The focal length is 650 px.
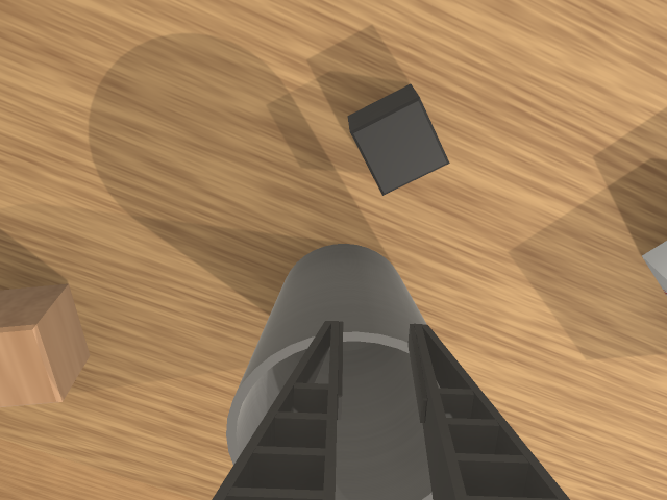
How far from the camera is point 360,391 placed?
0.260 m

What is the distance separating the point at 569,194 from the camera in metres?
0.257

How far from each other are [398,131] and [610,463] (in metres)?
0.206

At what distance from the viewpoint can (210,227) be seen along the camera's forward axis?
262 mm

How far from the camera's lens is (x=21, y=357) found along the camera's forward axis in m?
0.244

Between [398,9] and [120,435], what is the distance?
22.5 centimetres

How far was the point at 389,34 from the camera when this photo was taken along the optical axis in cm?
23.2

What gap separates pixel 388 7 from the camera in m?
0.228

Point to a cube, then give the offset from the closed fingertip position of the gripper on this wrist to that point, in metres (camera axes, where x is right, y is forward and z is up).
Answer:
(397,140), offset (0.012, 0.065, 0.058)

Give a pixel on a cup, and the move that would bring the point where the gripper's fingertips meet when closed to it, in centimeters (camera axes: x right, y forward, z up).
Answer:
[370, 370], offset (0.5, 11.2, -3.0)

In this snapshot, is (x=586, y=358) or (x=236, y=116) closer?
(x=236, y=116)

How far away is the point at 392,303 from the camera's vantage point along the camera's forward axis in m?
0.210

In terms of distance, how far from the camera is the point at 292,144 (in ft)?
0.813

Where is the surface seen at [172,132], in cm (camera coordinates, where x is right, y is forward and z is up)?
(-6.1, 24.6, 4.4)

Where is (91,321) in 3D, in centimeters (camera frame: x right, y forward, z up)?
(-10.4, 27.9, -3.1)

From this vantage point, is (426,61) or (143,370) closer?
(426,61)

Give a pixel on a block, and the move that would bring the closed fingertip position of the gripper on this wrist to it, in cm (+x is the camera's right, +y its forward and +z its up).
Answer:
(19,347), offset (-12.7, 8.6, -1.6)

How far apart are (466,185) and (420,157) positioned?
0.040 m

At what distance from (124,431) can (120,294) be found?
73 mm
